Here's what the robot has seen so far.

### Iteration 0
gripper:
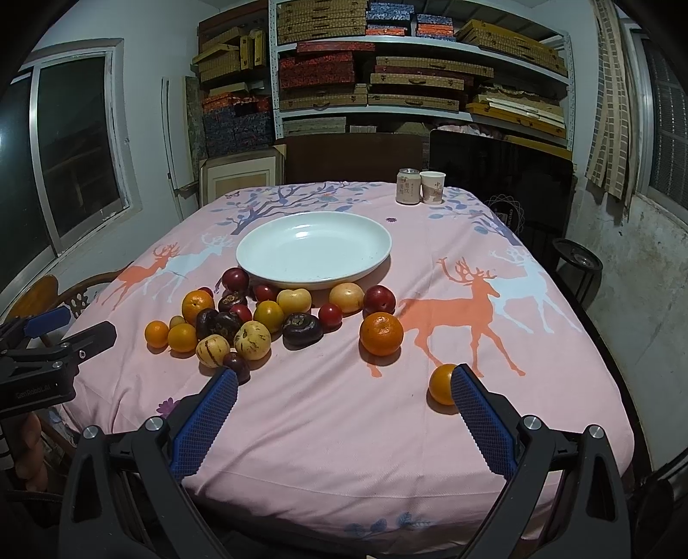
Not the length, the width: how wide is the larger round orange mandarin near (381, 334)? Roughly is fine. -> Approximately 4cm.

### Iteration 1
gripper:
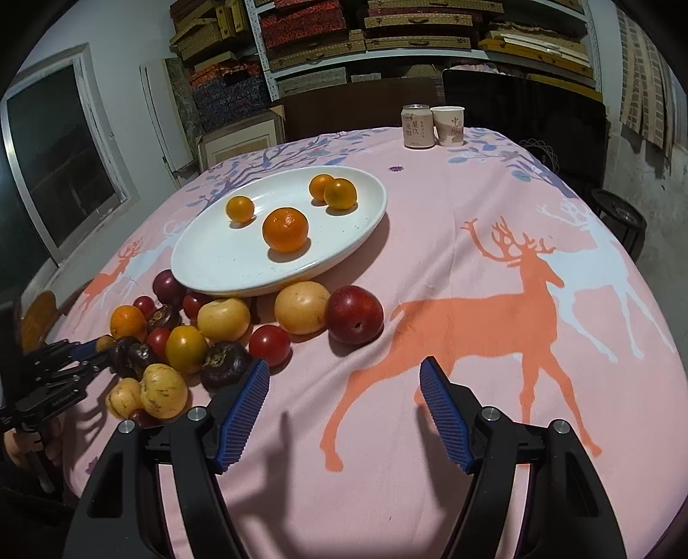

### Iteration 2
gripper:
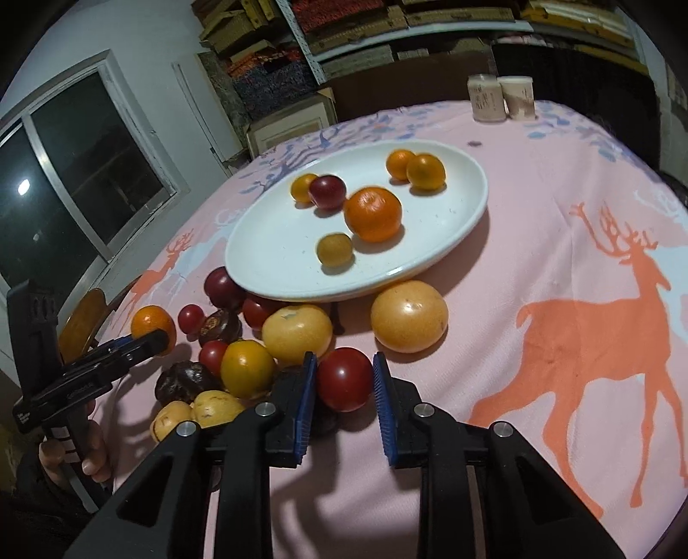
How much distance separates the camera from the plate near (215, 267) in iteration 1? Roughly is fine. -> The plate near (215, 267) in iteration 1 sits about 27cm away.
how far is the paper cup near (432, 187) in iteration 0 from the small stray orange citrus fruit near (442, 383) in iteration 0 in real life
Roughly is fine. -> About 57cm apart.
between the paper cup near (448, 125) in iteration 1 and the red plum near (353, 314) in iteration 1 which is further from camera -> The paper cup, by depth.
